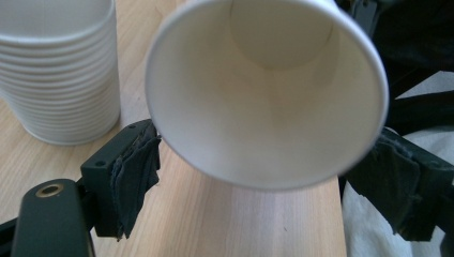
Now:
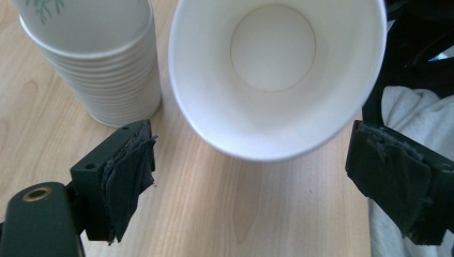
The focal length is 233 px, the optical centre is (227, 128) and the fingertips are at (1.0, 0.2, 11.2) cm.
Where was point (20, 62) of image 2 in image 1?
out of view
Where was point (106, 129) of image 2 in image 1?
[43, 145]
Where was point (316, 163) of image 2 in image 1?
[290, 196]
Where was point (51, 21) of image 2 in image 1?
out of view
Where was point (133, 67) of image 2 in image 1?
[90, 62]
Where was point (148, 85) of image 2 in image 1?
[106, 90]
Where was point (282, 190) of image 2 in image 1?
[253, 227]
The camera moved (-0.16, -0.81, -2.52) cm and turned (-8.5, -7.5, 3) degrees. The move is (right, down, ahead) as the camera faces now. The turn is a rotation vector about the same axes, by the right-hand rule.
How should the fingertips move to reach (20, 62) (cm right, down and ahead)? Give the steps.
Same point in image 1: out of view, so can't triangulate
Depth ≈ 22.3 cm
Right of the camera = (x - centre x) * depth / focal length = (20 - 227) * 22.3 / 233 = -19.8 cm
Down from the camera = (y - centre y) * depth / focal length = (62 - 128) * 22.3 / 233 = -6.3 cm
Offset = (right, down, depth) - fingertips = (-19.8, -6.3, 22.3) - (1.0, 0.2, 11.2) = (-20.8, -6.5, 11.1) cm
Between the fingers? no
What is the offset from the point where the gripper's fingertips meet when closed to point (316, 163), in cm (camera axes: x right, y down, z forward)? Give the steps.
Same point in image 1: (290, 196)
Lens distortion: small
With the camera's turn undone = (290, 196) rotated by (8.5, 7.5, -3) degrees = (324, 158)
Parallax in x = 324 - 316 = 8 px, too small to triangulate
Depth ≈ 24.2 cm
Right of the camera = (x - centre x) * depth / focal length = (316 - 227) * 24.2 / 233 = 9.2 cm
Down from the camera = (y - centre y) * depth / focal length = (163 - 128) * 24.2 / 233 = 3.6 cm
Offset = (right, down, depth) - fingertips = (9.2, 3.6, 24.2) - (1.0, 0.2, 11.2) = (8.2, 3.4, 13.0) cm
Between the fingers? no
